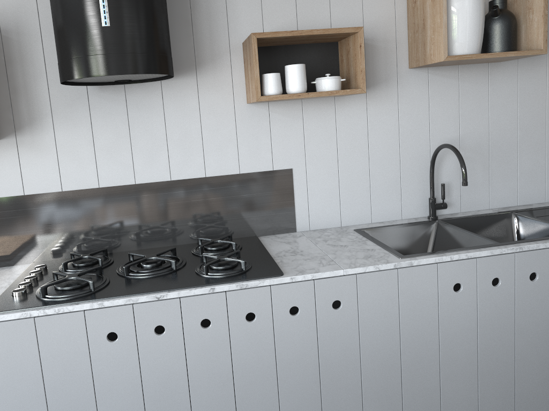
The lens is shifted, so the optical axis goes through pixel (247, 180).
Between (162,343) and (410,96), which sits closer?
(162,343)

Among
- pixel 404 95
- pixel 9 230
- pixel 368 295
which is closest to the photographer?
pixel 368 295

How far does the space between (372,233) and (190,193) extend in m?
0.84

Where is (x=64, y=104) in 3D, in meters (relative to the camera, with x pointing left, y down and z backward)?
(0.76, -0.32, -1.97)

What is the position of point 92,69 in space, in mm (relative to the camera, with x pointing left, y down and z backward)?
(518, -369, -1583)

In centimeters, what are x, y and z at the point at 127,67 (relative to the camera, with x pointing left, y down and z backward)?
(40, -38, -160)

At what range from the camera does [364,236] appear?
6.62 ft

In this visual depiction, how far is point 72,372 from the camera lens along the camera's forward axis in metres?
1.54

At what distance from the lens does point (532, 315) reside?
1.78 metres

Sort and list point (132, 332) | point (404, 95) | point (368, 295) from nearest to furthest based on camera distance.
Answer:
point (132, 332), point (368, 295), point (404, 95)

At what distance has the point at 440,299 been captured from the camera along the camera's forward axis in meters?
1.71

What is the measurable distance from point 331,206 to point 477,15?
1001mm

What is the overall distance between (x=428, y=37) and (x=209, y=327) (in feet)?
4.80

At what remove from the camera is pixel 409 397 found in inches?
68.6

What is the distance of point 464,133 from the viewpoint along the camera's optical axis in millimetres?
2260

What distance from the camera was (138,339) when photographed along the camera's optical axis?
156 cm

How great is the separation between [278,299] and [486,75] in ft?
4.92

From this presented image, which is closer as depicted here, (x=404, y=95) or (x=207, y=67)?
(x=207, y=67)

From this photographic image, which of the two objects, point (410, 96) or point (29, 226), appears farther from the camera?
point (410, 96)

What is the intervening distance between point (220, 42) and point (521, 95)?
1.47 metres

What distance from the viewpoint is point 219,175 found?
2103mm

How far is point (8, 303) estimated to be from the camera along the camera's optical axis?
5.14 feet

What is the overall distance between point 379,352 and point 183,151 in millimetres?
1127
